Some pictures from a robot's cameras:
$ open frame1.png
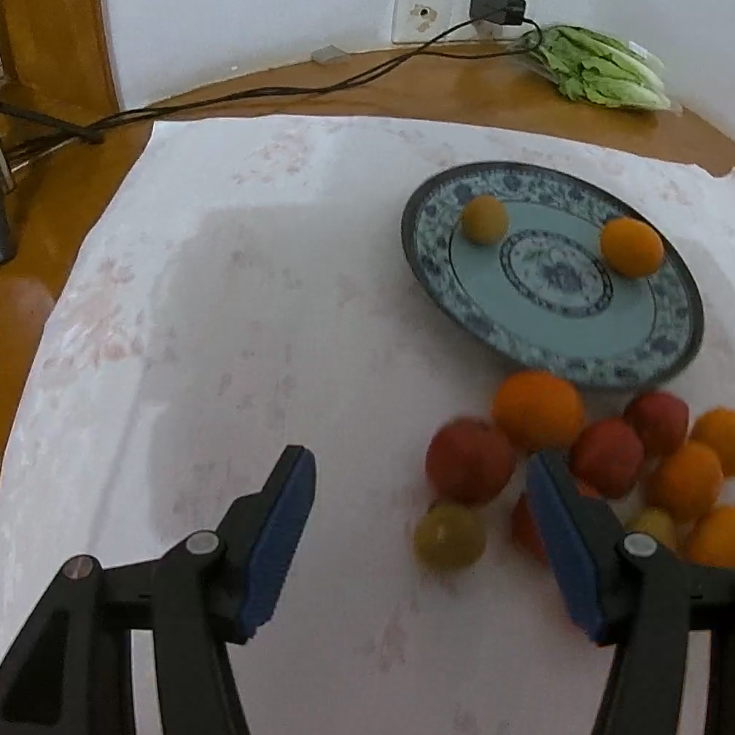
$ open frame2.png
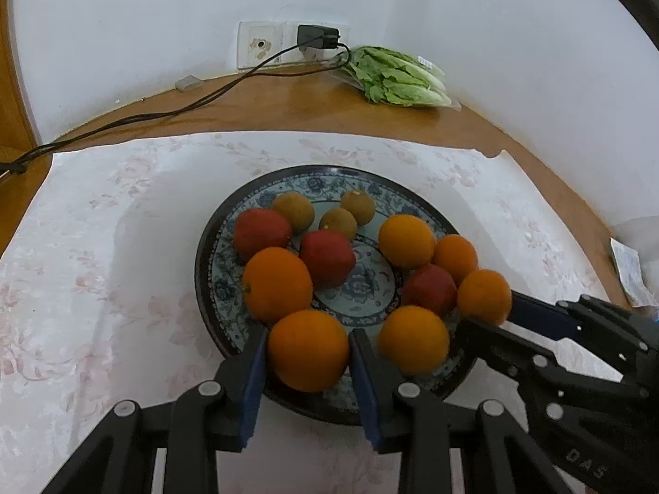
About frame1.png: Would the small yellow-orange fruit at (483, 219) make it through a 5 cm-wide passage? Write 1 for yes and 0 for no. 1
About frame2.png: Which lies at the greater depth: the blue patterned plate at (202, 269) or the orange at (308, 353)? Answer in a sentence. My answer is the blue patterned plate.
